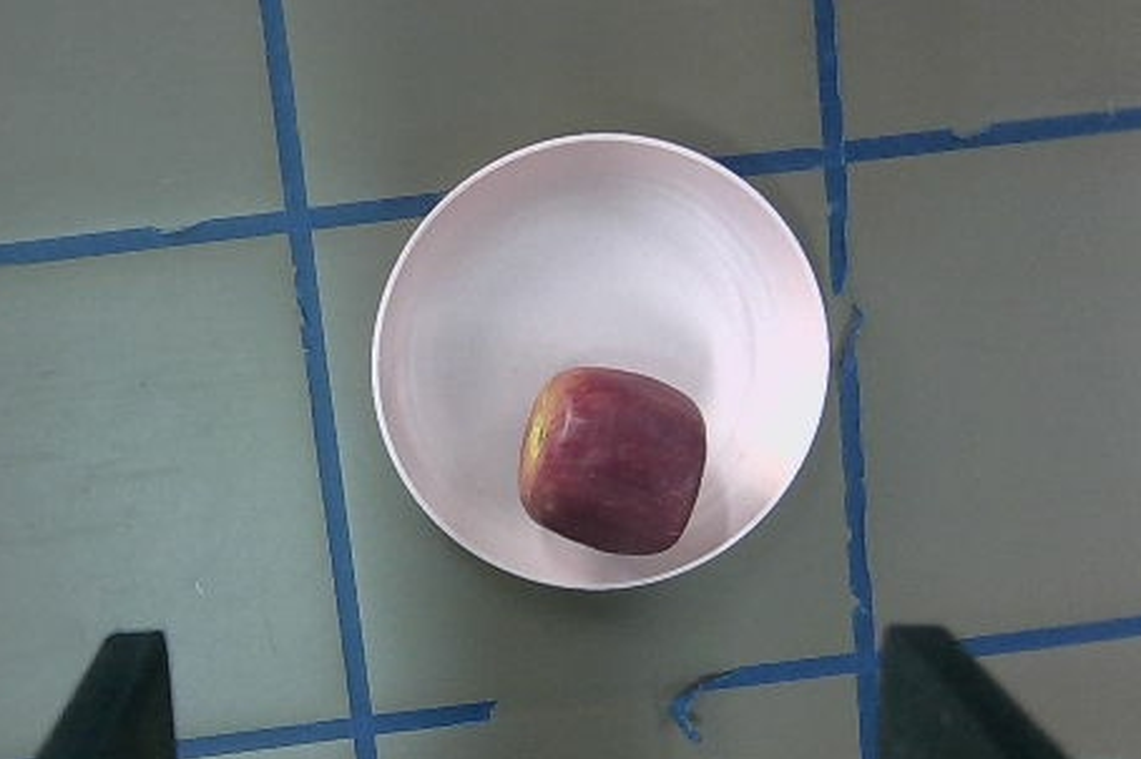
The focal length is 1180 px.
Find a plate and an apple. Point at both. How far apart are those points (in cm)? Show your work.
Plate: at (622, 252), depth ≈ 51.4 cm
Apple: at (616, 458), depth ≈ 45.3 cm
Offset in the image plane ≈ 8.6 cm
Depth offset = 51.4 - 45.3 = 6.1 cm
Distance = √(offset in the image plane² + depth offset²) = √(8.6² + 6.1²) = 10.5 cm
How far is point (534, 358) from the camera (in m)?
0.520
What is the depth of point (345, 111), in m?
0.508
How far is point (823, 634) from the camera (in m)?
0.549
